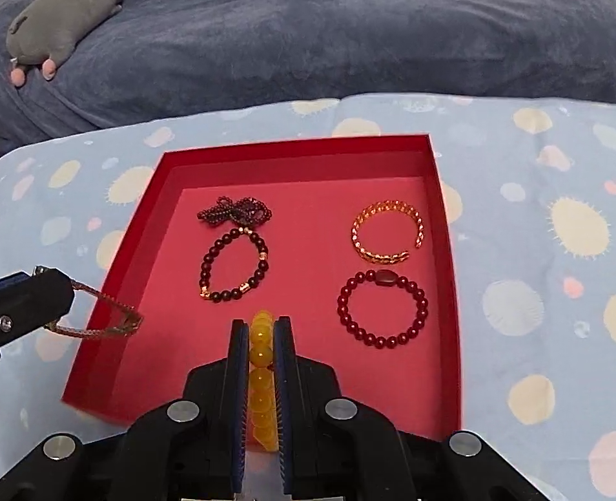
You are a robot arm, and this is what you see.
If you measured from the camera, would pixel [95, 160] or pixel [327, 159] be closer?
Pixel [327, 159]

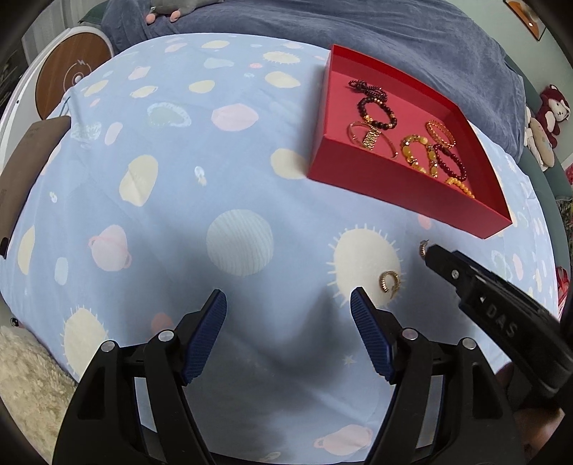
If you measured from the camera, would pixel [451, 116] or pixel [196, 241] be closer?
Pixel [196, 241]

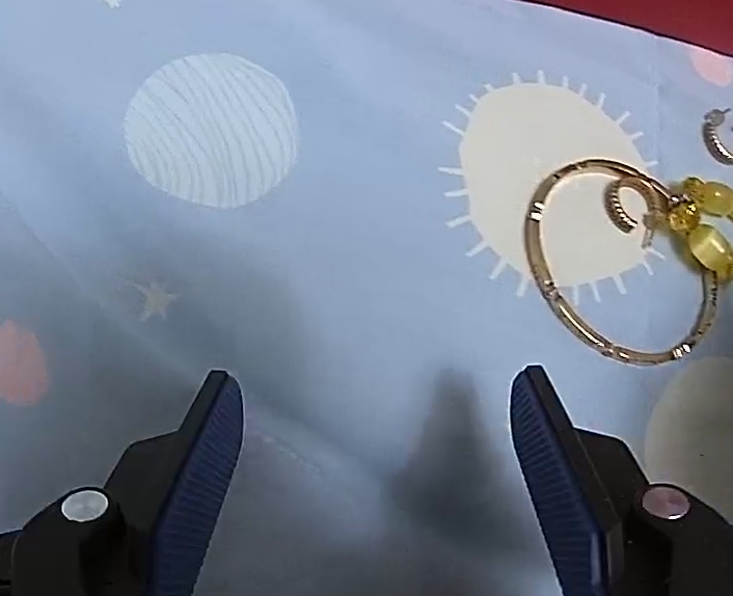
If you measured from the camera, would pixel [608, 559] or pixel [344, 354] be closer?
Pixel [608, 559]

